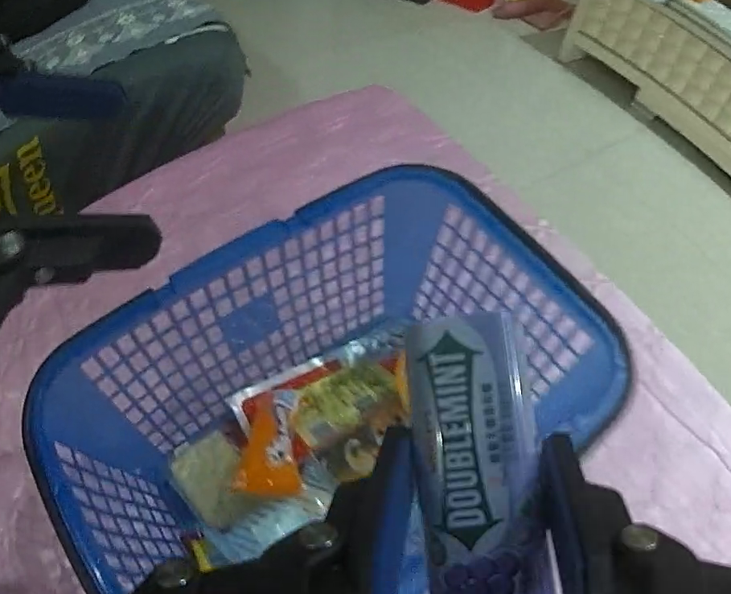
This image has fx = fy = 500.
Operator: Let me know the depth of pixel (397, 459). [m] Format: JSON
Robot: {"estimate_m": 0.106}
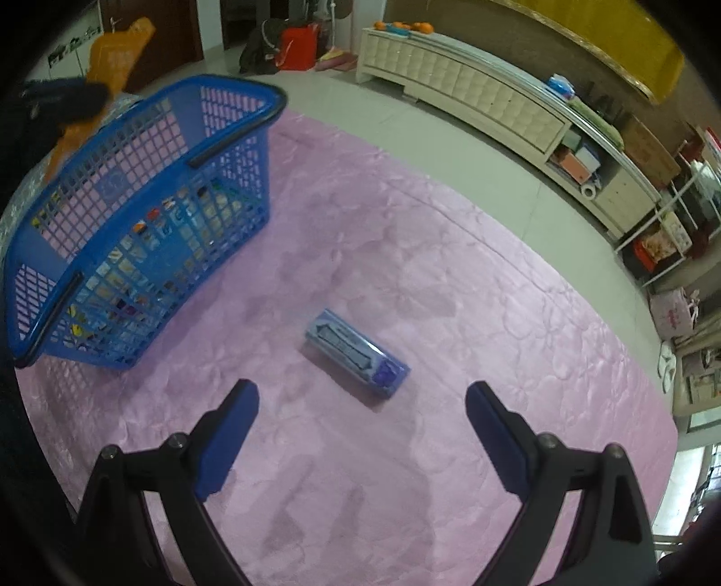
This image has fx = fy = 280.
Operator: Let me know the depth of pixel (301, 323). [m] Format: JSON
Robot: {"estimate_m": 0.219}
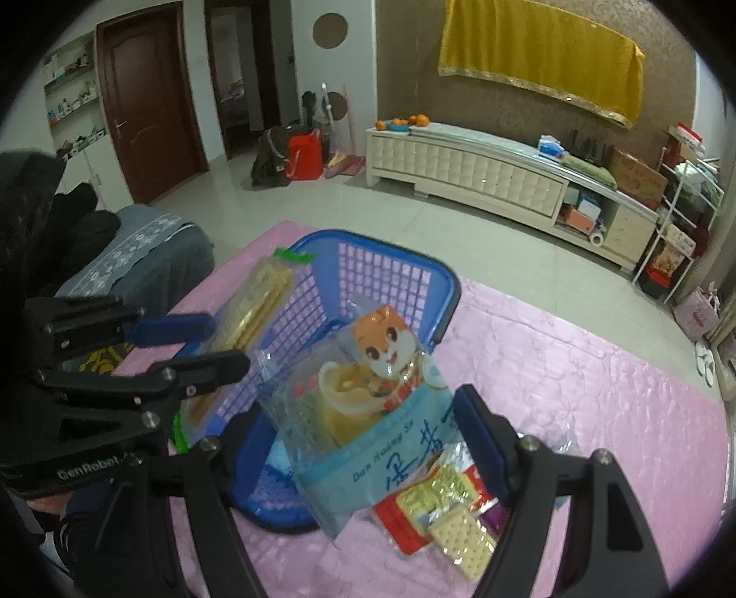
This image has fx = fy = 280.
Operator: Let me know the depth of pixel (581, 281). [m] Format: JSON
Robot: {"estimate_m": 1.056}
